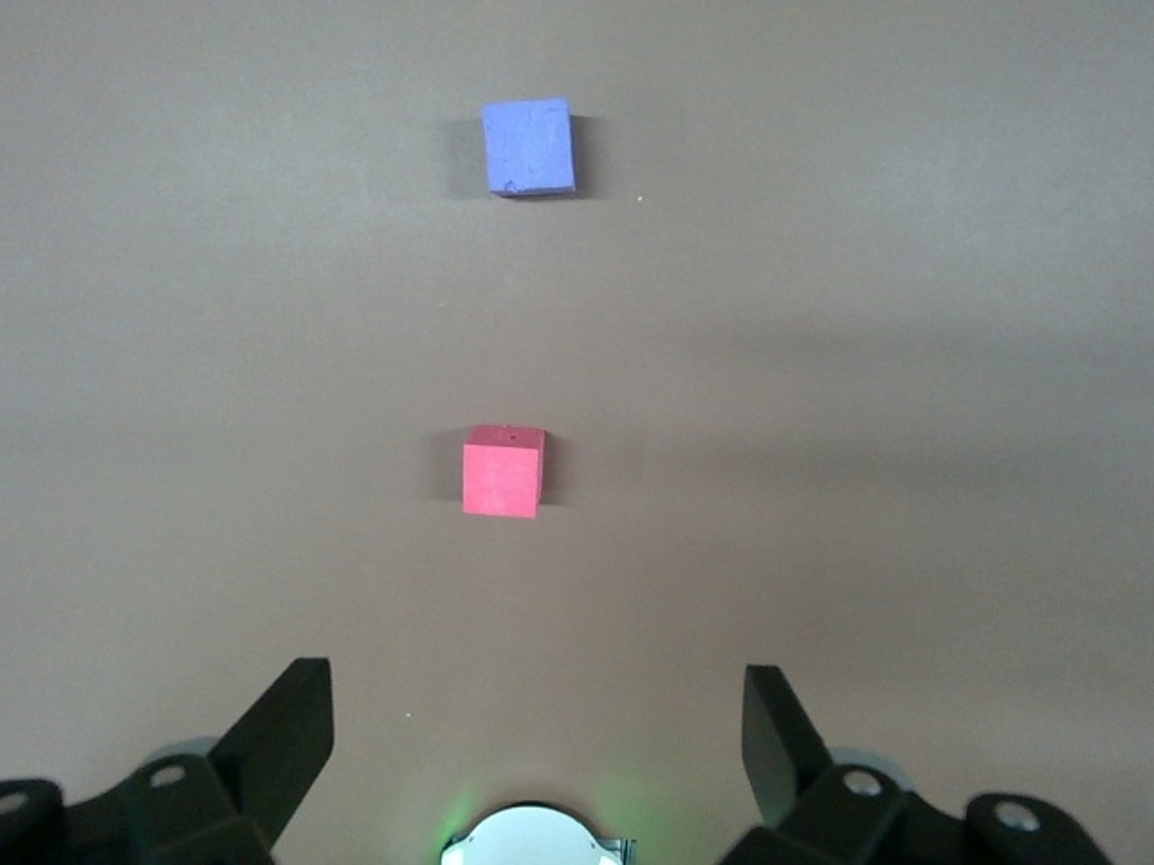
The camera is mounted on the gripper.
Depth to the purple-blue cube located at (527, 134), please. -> It's 19 in away.
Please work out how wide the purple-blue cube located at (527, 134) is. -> It's about 2 in across.
